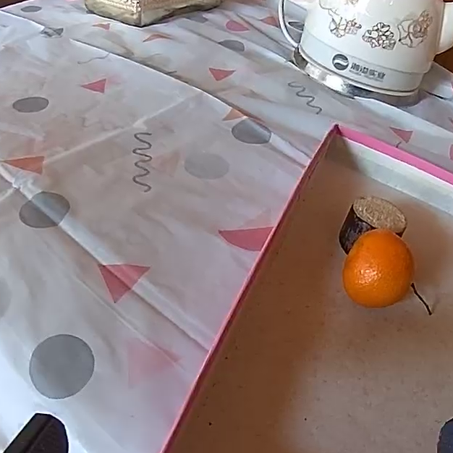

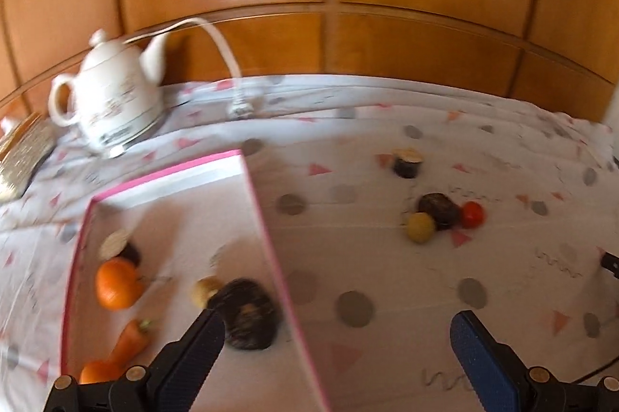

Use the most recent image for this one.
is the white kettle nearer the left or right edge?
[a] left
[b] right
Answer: a
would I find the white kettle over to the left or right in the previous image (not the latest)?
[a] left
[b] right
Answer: b
